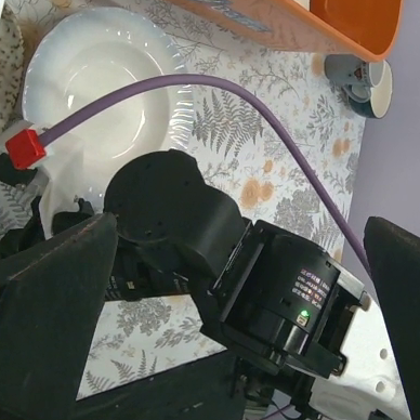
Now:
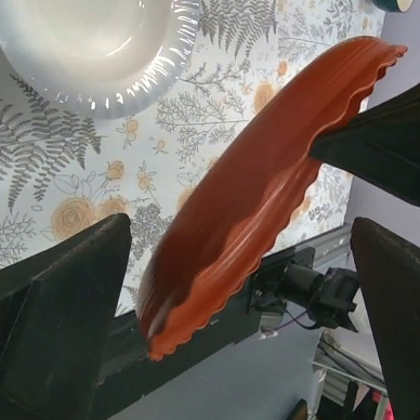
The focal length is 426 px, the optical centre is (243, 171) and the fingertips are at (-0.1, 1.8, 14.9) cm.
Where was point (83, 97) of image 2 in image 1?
[90, 188]
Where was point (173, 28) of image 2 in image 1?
[170, 136]
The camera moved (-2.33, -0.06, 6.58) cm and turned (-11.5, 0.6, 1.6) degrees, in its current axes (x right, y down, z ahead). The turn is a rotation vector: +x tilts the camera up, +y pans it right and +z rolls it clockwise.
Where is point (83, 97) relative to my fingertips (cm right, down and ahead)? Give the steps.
In image 1: (90, 188)
Lens distortion: small
Without the rotation = (90, 188) rotated by (11.5, -0.6, -1.6) degrees = (83, 106)
Disparity in y = 106 - 97 = 9 px, too small to triangulate
Estimated depth ≈ 30.6 cm
Right of the camera = (x - centre x) * depth / focal length = (83 - 243) * 30.6 / 426 = -11.5 cm
Down from the camera = (y - centre y) * depth / focal length = (97 - 171) * 30.6 / 426 = -5.3 cm
Offset = (right, down, depth) - fingertips = (-11.5, -5.3, 30.6) - (-0.1, 1.8, 14.9) = (-11.4, -7.1, 15.7) cm
Is that point where the fingertips would close? no
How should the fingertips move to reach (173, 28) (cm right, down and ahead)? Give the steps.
In image 1: (170, 136)
Lens distortion: small
Without the rotation = (170, 136) rotated by (11.5, -0.6, -1.6) degrees = (160, 49)
Disparity in y = 49 - 28 = 21 px
Pixels from centre = 49 - 171 = -122 px
Depth = (focal length * move down - pixels from centre * move ahead) / disparity = (426 * (-0.06) - (-122) * 6.58) / 21 = (-25.56 - (-802.76)) / 21 = 777.2 / 21 = 37.0 cm
Right of the camera = (x - centre x) * depth / focal length = (173 - 243) * 37.0 / 426 = -6.1 cm
Down from the camera = (y - centre y) * depth / focal length = (28 - 171) * 37.0 / 426 = -12.4 cm
Offset = (right, down, depth) - fingertips = (-6.1, -12.4, 37.0) - (-0.1, 1.8, 14.9) = (-6.0, -14.2, 22.1) cm
Is that point where the fingertips would close? no
